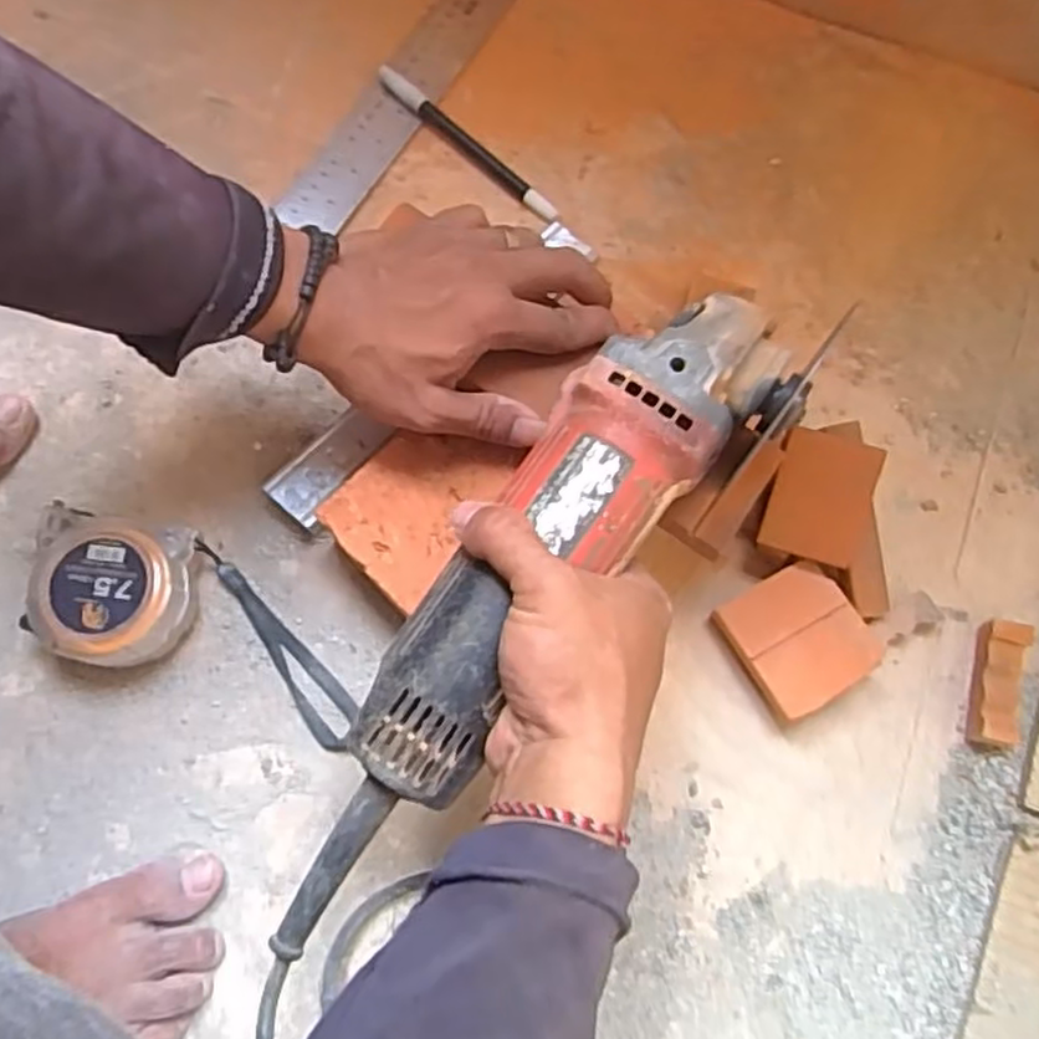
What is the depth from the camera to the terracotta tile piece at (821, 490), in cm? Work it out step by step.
Opposite edges: (840, 436), (804, 559)
True size parallel to the image plane ~ 6.4 cm
Size in pixels = sqrt((840 - 804)**2 + (559 - 436)**2) = 128 px
Focal length ~ 860 px
Depth = focal length * true size / size in pixels = 860 * 6.4 / 128 = 43.0 cm
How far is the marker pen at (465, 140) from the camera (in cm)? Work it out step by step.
Opposite edges: (379, 69), (554, 221)
True size parallel to the image plane ~ 14.3 cm
Size in pixels = sqrt((554 - 379)**2 + (221 - 69)**2) = 232 px
Depth = focal length * true size / size in pixels = 860 * 14.3 / 232 = 53.0 cm
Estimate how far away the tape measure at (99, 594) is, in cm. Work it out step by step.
Opposite edges: (28, 576), (198, 614)
True size parallel to the image plane ~ 8.8 cm
Size in pixels = sqrt((198 - 28)**2 + (614 - 576)**2) = 174 px
Depth = focal length * true size / size in pixels = 860 * 8.8 / 174 = 43.5 cm
